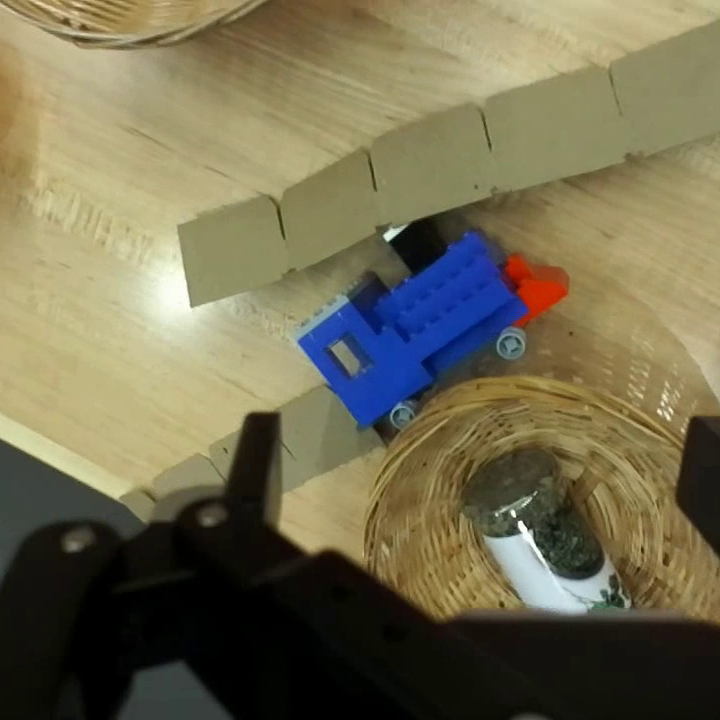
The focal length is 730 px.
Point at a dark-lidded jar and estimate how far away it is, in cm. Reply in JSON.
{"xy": [548, 553], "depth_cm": 32.4}
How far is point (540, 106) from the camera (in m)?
0.30
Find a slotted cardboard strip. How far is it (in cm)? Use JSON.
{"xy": [694, 88], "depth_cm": 27.9}
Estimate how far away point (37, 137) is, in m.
0.37
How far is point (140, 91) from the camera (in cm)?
34.9
